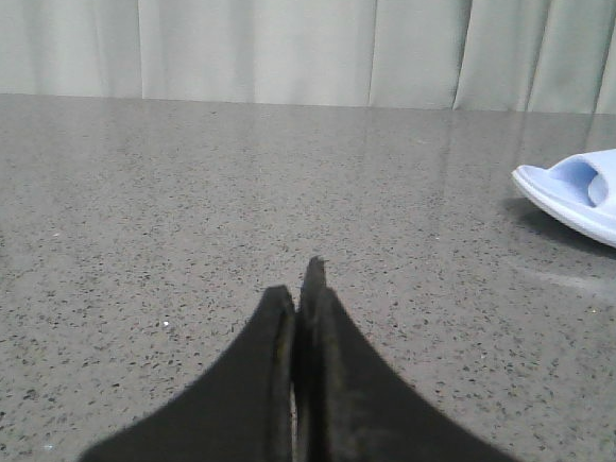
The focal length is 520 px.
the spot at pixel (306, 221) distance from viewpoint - 37.6 centimeters
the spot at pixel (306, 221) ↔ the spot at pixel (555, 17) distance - 51.5 centimeters
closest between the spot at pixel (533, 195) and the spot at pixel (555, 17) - the spot at pixel (533, 195)
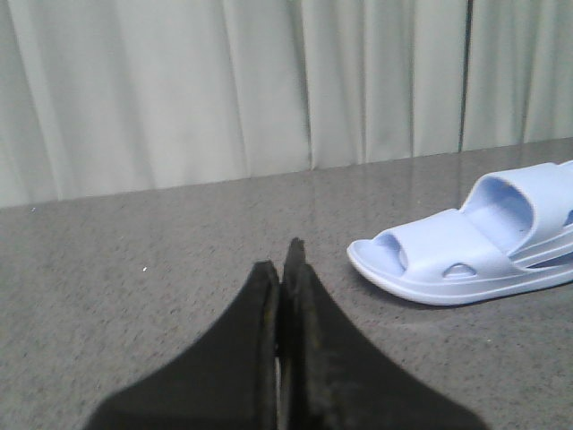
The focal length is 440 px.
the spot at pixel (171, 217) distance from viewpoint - 64.4 centimeters
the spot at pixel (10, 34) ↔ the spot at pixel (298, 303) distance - 70.7 centimeters
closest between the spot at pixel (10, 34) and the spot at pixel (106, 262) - the spot at pixel (106, 262)
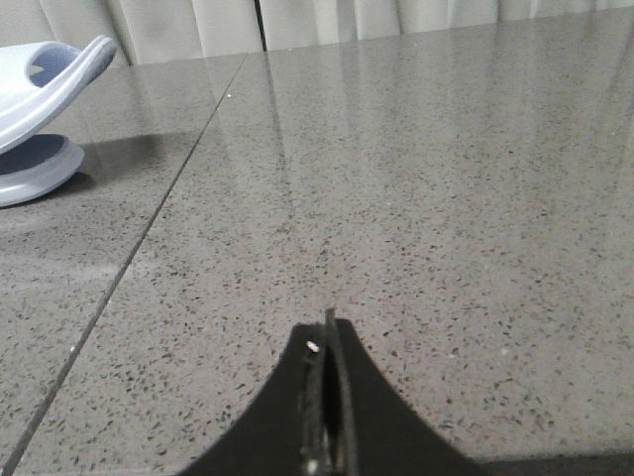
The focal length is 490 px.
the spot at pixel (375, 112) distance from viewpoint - 43.2 centimeters
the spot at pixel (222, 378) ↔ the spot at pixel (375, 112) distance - 30.1 centimeters
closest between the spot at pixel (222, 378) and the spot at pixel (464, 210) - the spot at pixel (222, 378)
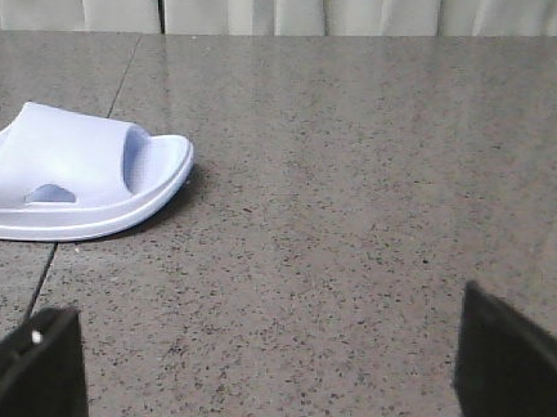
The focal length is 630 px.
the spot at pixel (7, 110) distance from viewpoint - 56.0 centimeters
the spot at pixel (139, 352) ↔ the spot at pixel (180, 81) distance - 35.0 centimeters
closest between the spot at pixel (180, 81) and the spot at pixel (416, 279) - the spot at pixel (416, 279)
